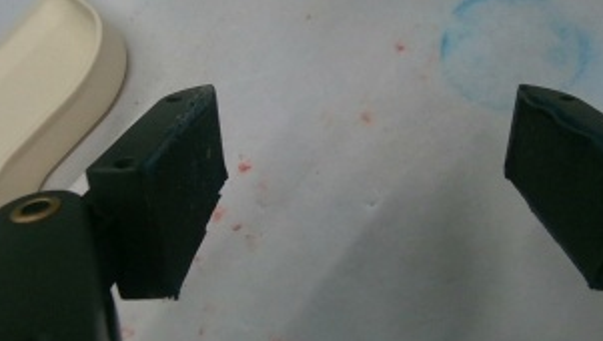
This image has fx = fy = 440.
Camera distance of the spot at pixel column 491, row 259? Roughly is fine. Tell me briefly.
The distance between the lens and the spot at pixel column 491, row 259 is 12 cm.
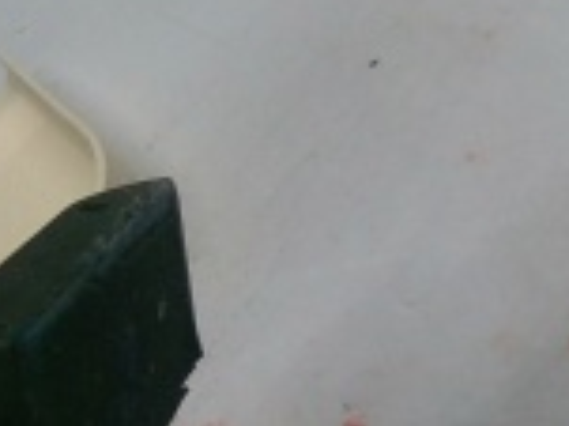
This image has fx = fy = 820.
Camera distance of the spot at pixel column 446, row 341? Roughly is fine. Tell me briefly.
The distance between the lens and the spot at pixel column 446, row 341 is 16 cm.
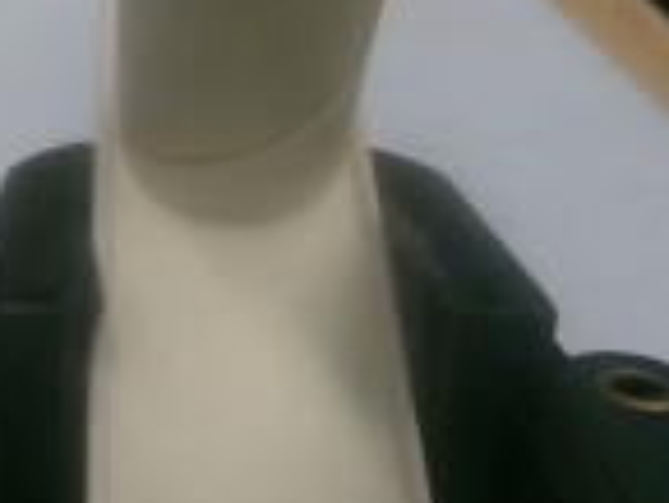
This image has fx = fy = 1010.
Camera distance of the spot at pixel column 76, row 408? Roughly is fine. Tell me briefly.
The distance between the lens and the spot at pixel column 76, row 408 is 8 cm.
